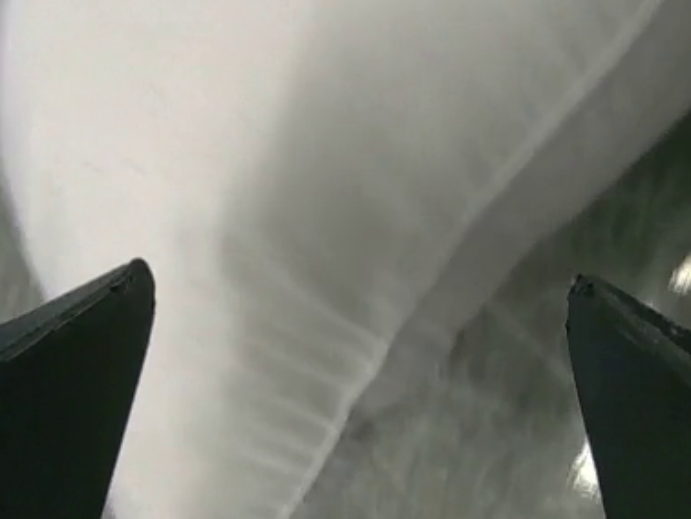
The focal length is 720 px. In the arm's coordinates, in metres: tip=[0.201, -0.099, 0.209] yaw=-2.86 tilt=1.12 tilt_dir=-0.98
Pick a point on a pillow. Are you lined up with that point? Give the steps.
Pillow: pixel (392, 33)
Spot straight below the gripper: (612, 302)
Offset right in the image ~ -0.005 m
Offset up in the image ~ 0.063 m
Image right, in the arm's axes = (cos(yaw), sin(yaw)) = (cos(-2.86), sin(-2.86)) = (-0.961, -0.278)
Image up, in the arm's axes = (-sin(yaw), cos(yaw)) = (0.278, -0.961)
Move = offset right * image right + offset up * image up = -0.005 * (-0.961, -0.278) + 0.063 * (0.278, -0.961) = (0.022, -0.059) m
Target = tip + move = (0.201, -0.099) + (0.022, -0.059) = (0.223, -0.158) m
Distance to move = sqrt(0.022**2 + (-0.059)**2) = 0.063 m
Lined up (within 0.02 m)? 0.063 >= 0.02, so no
